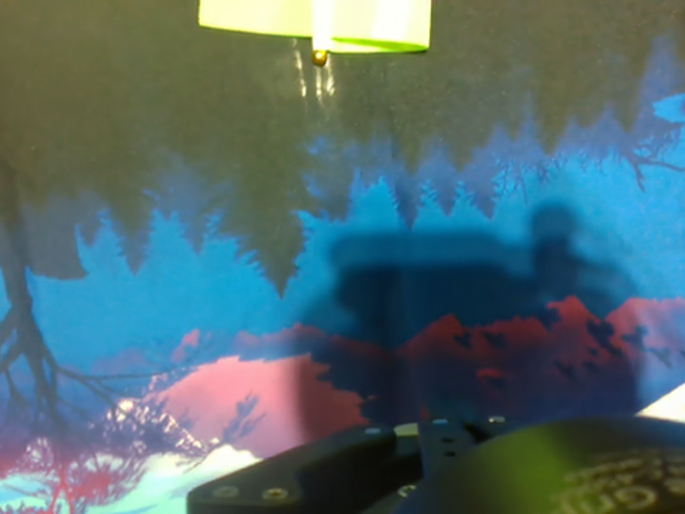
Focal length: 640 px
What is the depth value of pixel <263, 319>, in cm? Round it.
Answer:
Approximately 40 centimeters.
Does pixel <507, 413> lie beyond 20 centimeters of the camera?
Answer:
yep
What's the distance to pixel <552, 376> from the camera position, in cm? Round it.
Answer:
I'd say 41 centimeters.
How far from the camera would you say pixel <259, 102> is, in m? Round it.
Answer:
Roughly 0.38 meters.
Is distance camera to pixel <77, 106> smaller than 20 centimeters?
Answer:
nope
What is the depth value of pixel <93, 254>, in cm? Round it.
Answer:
Estimated at 39 centimeters.
